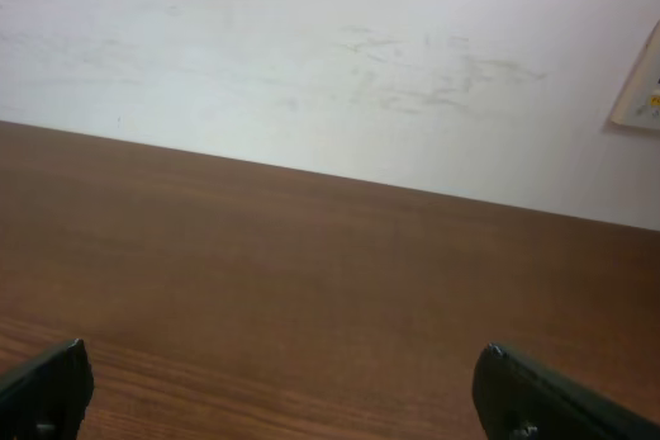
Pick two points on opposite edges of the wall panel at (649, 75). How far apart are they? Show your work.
True size ~ 11.6 cm
Endpoints: (649, 36), (649, 129)
Apparent size = 129 - 36 = 93 px
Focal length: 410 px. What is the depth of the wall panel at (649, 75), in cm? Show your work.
Distance from the camera = focal length * true size / apparent size = 410 * 11.6 / 93 = 51.1 cm
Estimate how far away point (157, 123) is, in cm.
63.2
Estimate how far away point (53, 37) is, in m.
0.59
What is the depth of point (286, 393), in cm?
28.8
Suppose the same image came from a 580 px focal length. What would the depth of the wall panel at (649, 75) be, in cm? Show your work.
Distance from the camera = focal length * true size / apparent size = 580 * 11.6 / 93 = 72.3 cm
